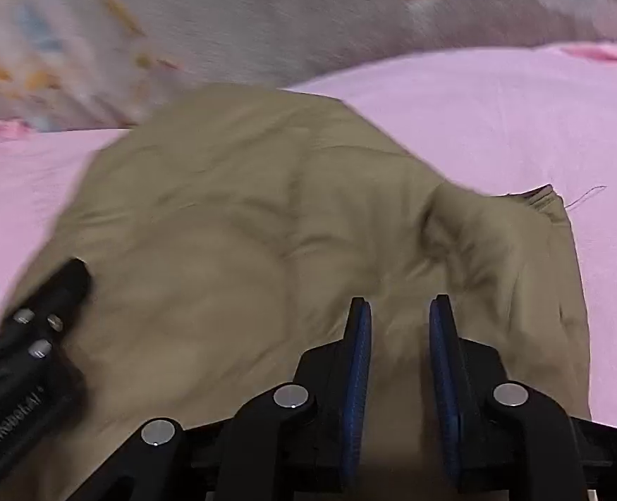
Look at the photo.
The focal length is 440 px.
Input: How far is pixel (136, 109) beyond pixel (481, 413) as seen from the camera?
A. 374 millimeters
B. 252 millimeters
Output: A
Input: Is it pixel (411, 101) or pixel (63, 196) that's farther from the camera?
A. pixel (411, 101)
B. pixel (63, 196)
Output: B
Input: I'd like the distance from the camera to pixel (483, 29).
A. 297 millimeters
B. 521 millimeters
Output: A
Input: Estimate how far from the lens pixel (486, 21) is.
A. 290 millimeters
B. 456 millimeters
Output: A
